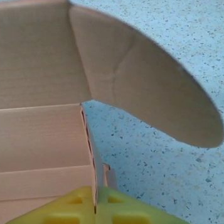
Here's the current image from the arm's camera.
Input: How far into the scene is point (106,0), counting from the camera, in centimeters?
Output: 36.5 cm.
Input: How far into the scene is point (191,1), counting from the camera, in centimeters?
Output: 34.8 cm.
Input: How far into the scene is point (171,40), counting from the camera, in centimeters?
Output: 29.8 cm.
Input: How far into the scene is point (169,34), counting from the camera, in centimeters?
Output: 30.6 cm.
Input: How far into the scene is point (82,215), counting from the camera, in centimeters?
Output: 7.0 cm.
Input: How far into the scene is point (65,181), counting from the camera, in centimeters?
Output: 14.8 cm.
